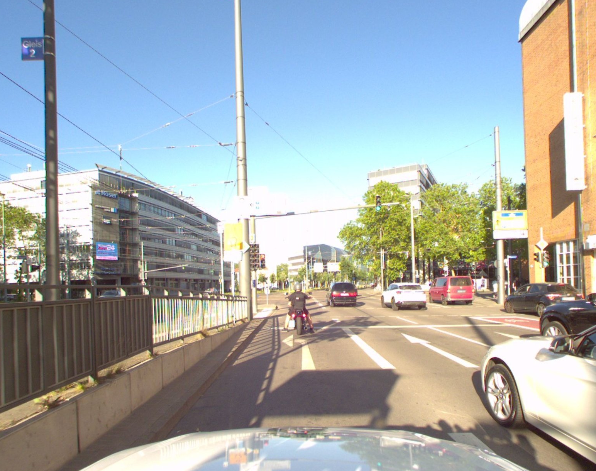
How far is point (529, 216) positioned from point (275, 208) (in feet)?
65.7

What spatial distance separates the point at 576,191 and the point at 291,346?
2383cm

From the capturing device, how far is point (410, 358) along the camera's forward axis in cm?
725

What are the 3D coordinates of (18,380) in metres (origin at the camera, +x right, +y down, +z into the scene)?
(-2.02, 1.03, 2.56)

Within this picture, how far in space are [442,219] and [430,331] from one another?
2612 inches

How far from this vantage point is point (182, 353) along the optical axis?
5.84 meters

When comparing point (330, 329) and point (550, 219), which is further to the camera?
point (550, 219)

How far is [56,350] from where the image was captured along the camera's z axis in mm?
3006

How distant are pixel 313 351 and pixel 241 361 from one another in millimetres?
1769

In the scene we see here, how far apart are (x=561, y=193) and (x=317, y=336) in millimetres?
23121

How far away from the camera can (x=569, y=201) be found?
2476 centimetres

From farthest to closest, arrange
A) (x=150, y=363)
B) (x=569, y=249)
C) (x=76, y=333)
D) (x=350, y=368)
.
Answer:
(x=569, y=249), (x=350, y=368), (x=150, y=363), (x=76, y=333)

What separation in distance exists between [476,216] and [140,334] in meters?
71.9

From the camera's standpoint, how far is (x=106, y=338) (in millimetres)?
3835

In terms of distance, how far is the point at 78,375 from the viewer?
324 cm

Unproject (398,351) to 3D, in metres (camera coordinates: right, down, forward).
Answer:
(2.22, 2.54, 8.05)

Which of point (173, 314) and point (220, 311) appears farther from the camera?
point (220, 311)

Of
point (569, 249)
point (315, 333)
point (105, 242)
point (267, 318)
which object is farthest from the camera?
point (105, 242)

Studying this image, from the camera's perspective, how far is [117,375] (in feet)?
12.4

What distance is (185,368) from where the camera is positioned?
5946 mm

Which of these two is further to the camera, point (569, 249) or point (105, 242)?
point (105, 242)

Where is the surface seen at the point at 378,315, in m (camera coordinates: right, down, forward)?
(3.76, 3.77, 17.36)

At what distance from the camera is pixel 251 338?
1033 centimetres
